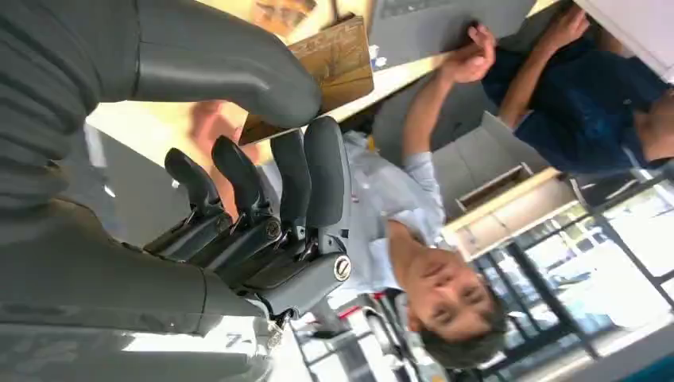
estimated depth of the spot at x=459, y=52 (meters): 0.682
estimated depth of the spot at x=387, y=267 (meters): 0.731
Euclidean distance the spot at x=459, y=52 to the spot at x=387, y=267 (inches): 18.1
